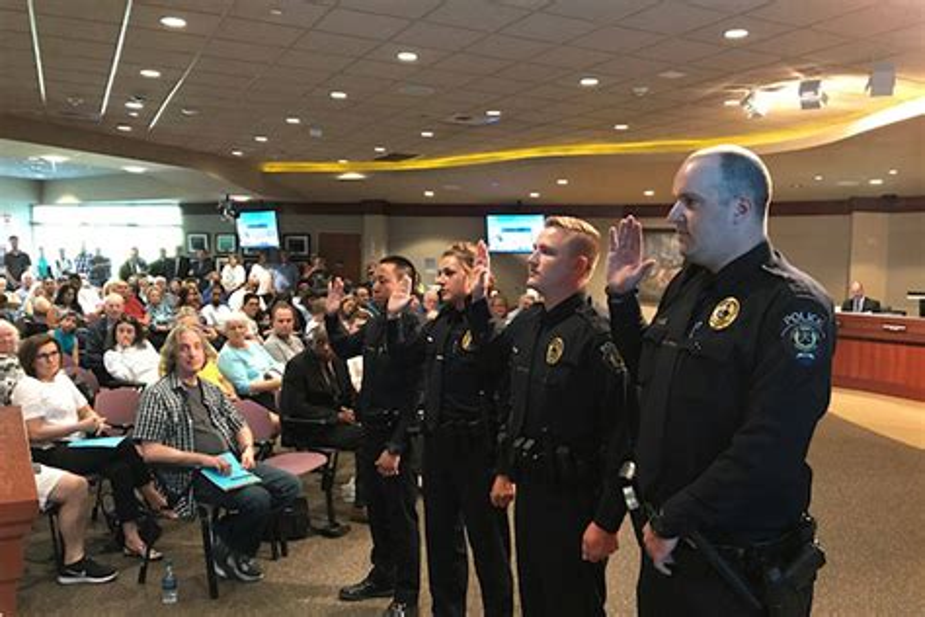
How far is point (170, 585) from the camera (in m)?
3.460
